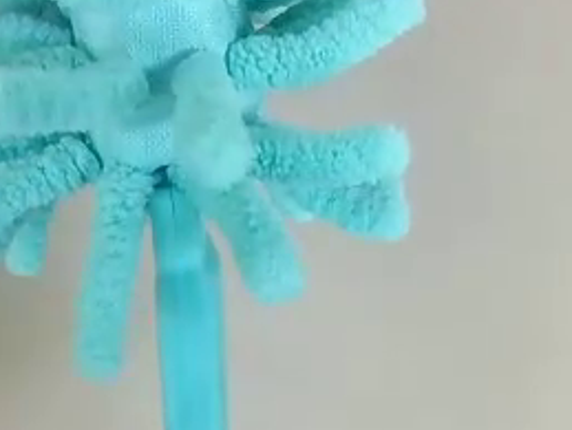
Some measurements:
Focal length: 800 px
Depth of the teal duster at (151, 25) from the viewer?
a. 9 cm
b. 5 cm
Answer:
a.
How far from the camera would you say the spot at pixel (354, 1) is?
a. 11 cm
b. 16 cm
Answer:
a.
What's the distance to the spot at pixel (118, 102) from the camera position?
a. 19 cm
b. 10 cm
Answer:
b.
